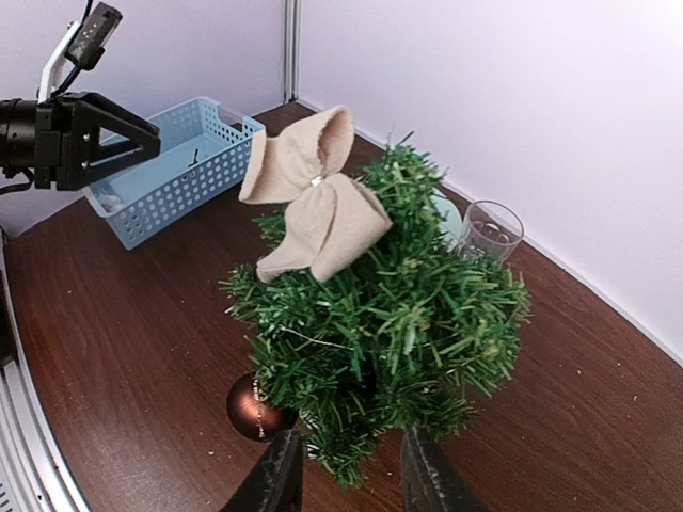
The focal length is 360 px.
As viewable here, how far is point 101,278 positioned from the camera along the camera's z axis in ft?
1.409

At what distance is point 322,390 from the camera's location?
0.597 ft

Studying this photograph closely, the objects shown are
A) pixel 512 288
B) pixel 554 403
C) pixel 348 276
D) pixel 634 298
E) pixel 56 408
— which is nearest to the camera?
pixel 348 276

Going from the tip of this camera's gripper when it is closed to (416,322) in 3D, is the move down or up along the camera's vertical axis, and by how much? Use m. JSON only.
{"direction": "up", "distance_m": 0.028}

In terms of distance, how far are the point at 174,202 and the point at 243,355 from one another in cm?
25.7

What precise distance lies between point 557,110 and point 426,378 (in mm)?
470

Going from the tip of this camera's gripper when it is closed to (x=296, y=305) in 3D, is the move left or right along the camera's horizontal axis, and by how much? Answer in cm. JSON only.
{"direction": "left", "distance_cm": 2.8}

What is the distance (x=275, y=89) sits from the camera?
0.807 meters

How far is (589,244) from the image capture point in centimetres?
50.3

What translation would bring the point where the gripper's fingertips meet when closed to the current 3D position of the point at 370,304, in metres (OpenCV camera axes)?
(0.009, -0.033, 0.062)

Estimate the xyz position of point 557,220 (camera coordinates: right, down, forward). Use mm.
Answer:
(350, -56, 530)

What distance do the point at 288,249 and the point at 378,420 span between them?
11.2 centimetres

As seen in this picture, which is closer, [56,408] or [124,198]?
[56,408]

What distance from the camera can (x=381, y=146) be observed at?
70.6 centimetres

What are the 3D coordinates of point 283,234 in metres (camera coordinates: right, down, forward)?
(-0.040, -0.013, 0.226)

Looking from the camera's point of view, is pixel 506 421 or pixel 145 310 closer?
pixel 506 421

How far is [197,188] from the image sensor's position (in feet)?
1.680

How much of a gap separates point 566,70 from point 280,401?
0.532m

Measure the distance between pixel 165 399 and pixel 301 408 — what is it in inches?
10.04

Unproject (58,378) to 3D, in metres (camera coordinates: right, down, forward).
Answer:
(-0.353, 0.152, 0.327)

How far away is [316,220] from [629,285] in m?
0.573

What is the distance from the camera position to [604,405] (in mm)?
371

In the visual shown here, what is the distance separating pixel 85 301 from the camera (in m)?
0.403

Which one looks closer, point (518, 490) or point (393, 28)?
point (518, 490)

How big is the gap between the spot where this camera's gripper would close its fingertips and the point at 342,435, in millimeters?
107

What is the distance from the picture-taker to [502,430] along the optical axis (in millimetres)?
353

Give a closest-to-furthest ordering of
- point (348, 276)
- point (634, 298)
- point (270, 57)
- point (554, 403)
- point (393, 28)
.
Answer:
point (348, 276), point (554, 403), point (634, 298), point (393, 28), point (270, 57)
